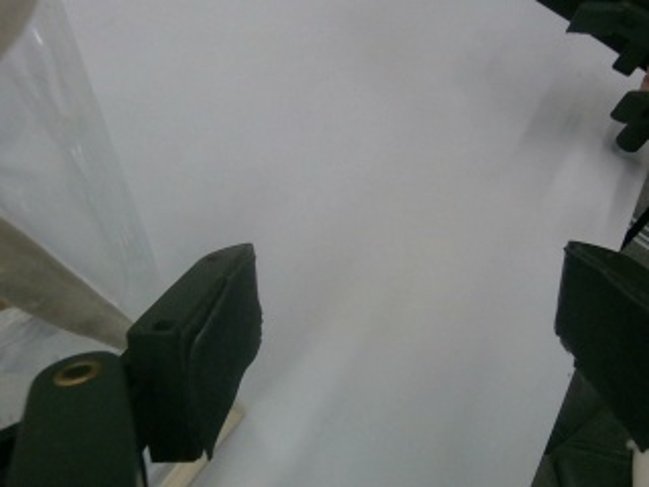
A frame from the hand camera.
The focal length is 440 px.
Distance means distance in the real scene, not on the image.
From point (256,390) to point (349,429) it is 58 mm.
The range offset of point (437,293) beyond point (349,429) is 51 mm.
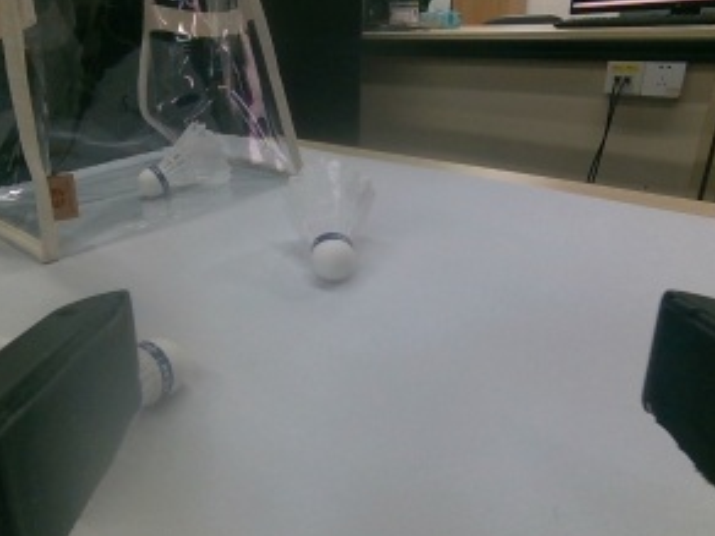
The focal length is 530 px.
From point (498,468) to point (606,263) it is 193 mm.
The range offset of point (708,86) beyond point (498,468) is 931 mm.
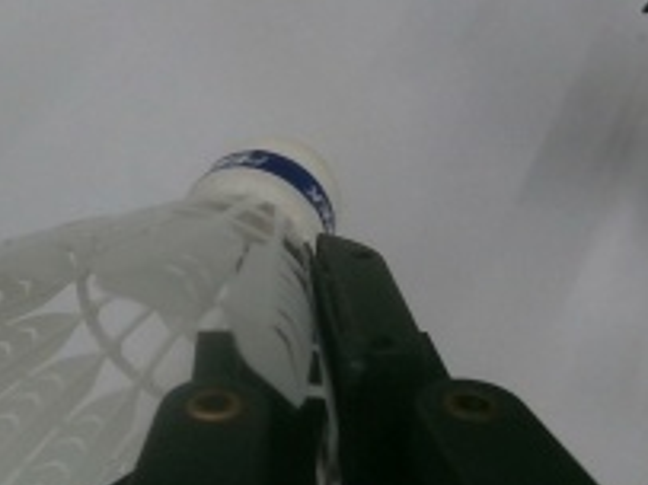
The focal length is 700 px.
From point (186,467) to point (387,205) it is 257 mm.
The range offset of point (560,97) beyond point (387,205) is 65 mm.
